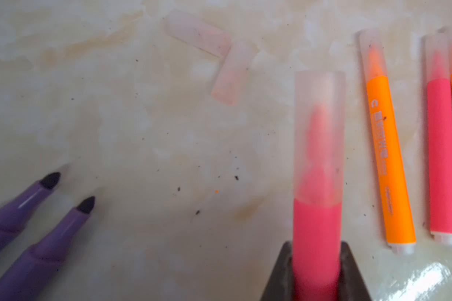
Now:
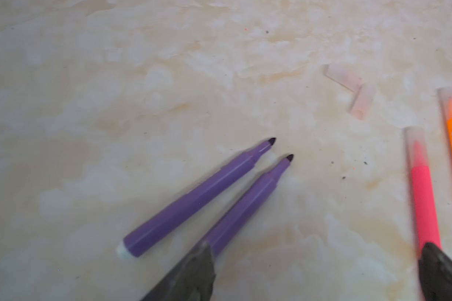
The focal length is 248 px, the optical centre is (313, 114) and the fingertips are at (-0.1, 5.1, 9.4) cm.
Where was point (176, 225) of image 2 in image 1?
out of view
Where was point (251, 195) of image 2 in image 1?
out of view
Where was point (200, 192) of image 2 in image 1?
out of view
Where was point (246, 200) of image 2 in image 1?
out of view
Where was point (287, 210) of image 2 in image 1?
[90, 296]
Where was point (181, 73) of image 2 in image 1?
out of view
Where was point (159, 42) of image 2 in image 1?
out of view
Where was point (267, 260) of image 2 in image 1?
out of view
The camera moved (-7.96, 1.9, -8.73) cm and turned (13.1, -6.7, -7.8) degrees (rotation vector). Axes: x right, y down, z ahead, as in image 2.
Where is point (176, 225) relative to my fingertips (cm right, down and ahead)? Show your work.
Same point in image 1: out of view, so can't triangulate
Depth ≈ 17.2 cm
Right of the camera ≈ -9.5 cm
Down from the camera ≈ 7.2 cm
From the fingertips = (right, down, depth) - fingertips = (-9.5, 7.2, 17.2) - (-0.1, 5.1, 9.4) = (-9.4, 2.1, 7.8) cm
Between the fingers? no
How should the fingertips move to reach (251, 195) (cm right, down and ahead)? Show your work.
Same point in image 1: out of view, so can't triangulate
Depth ≈ 18.3 cm
Right of the camera ≈ -4.5 cm
Down from the camera ≈ 5.6 cm
From the fingertips = (right, down, depth) - fingertips = (-4.5, 5.6, 18.3) - (-0.1, 5.1, 9.4) = (-4.4, 0.5, 8.9) cm
Between the fingers? no
